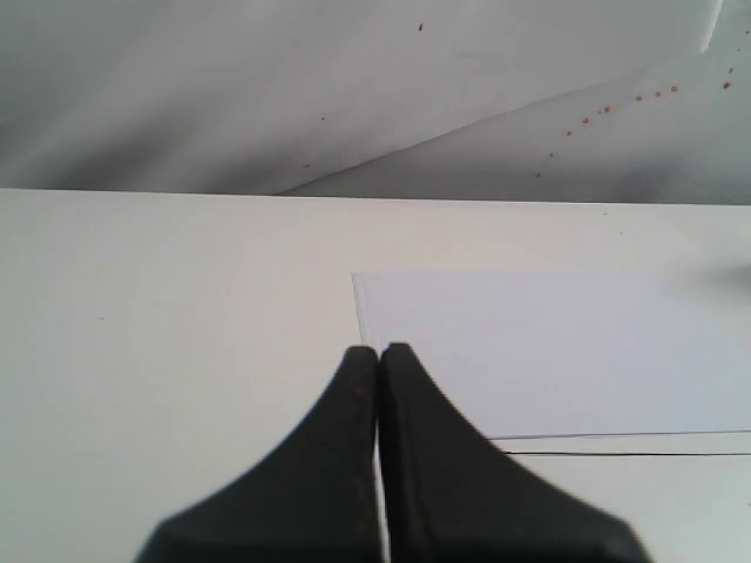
sideways offset the paper @ <552, 350> vs gripper
Use centimetres. Use signs: + is right. Answer: 14.2
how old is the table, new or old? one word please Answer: unknown
If the end effector travels 17 centimetres straight along where it's pointed, does it stop short of the paper @ <552, 350>? Answer: Yes.
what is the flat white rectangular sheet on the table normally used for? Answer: if it's a sheet of paper, as it looks, it's normally used for writing, drawing or printing on.
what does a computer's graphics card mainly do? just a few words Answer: renders images for the display
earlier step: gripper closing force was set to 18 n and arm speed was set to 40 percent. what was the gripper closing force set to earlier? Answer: the gripper closing force was set to 18 n.
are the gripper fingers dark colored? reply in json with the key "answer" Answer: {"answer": "yes"}
